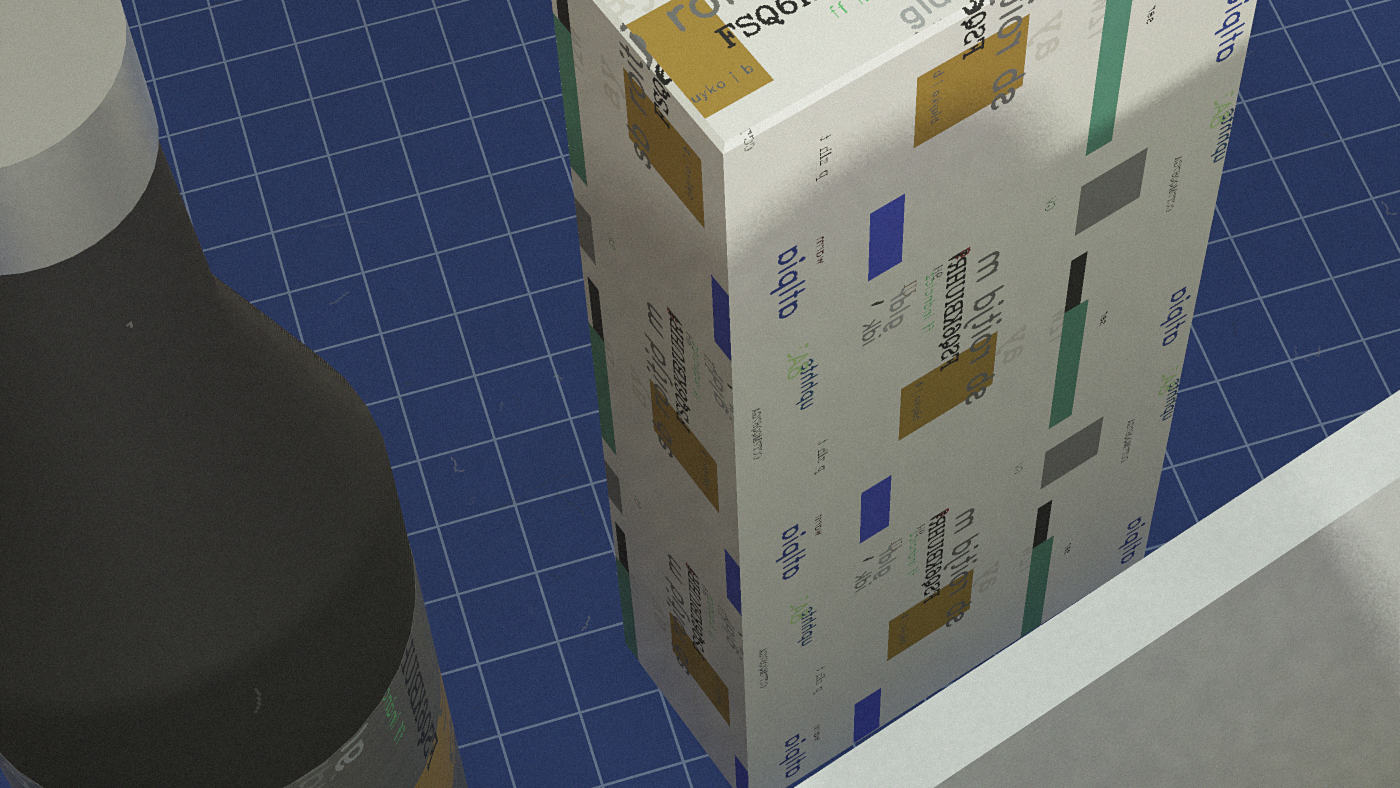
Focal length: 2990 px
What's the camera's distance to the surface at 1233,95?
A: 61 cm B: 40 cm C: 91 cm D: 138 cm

B: 40 cm

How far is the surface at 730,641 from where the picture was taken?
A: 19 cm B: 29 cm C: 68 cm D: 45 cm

D: 45 cm

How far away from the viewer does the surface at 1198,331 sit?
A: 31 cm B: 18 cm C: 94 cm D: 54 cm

D: 54 cm

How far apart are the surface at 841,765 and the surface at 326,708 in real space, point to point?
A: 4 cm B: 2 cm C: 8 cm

C: 8 cm

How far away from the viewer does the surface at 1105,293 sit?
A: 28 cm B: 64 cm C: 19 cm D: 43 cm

D: 43 cm

